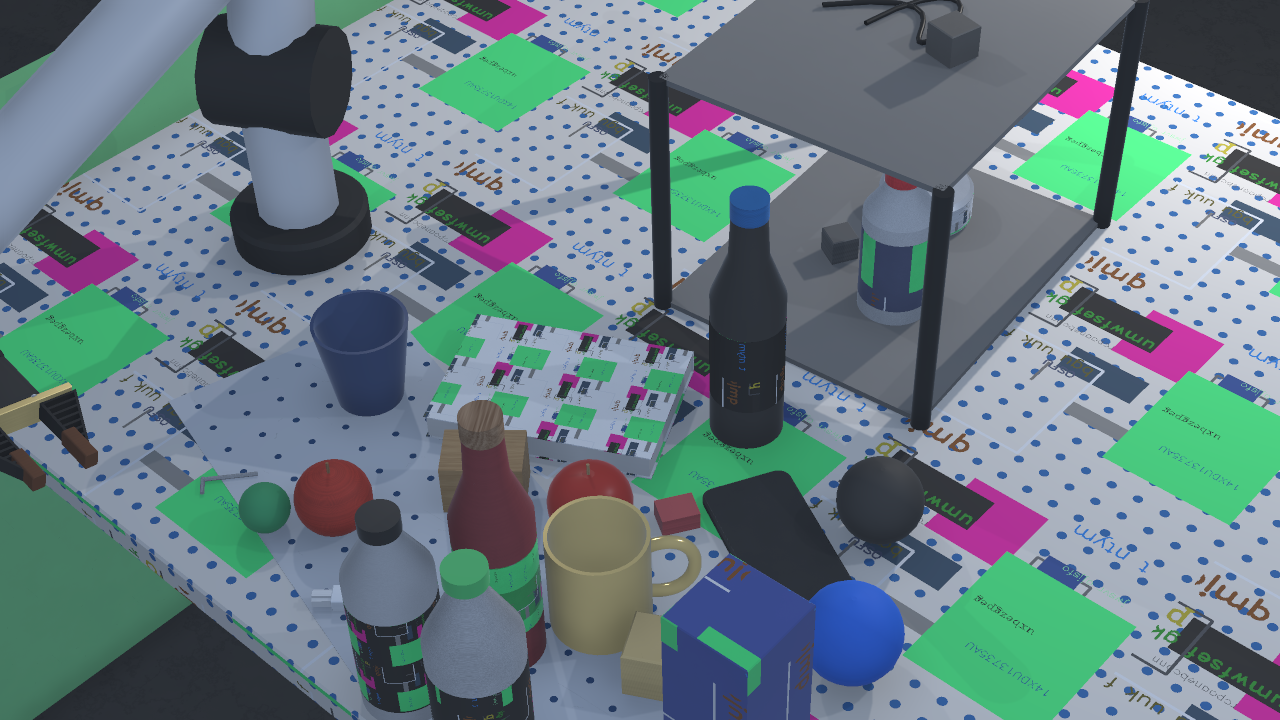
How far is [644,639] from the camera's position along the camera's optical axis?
136.0 cm

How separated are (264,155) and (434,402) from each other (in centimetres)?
28.3

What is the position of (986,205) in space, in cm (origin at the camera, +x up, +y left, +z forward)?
(14.2, -31.7, 177.5)

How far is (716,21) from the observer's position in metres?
2.024

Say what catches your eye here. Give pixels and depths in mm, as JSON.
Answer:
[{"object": "cube", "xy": [953, 39], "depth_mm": 1512}, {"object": "cup", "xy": [358, 331], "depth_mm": 1611}]

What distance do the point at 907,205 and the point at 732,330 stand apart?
8.28 inches

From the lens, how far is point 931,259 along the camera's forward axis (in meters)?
1.450

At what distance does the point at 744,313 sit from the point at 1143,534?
0.349m

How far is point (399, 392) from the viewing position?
1.598m

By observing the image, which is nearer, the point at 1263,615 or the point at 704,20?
the point at 1263,615

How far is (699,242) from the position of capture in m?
1.755

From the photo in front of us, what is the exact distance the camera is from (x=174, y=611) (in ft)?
7.384

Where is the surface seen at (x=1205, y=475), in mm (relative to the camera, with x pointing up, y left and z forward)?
(-91, -445, 1524)

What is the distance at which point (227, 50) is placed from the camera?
1.620m

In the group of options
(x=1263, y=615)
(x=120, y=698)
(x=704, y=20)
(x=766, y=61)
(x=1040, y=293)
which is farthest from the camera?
(x=120, y=698)

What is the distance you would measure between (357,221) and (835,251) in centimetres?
42.7

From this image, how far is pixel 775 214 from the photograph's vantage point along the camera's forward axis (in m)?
1.773

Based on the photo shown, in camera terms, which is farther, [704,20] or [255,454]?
[704,20]
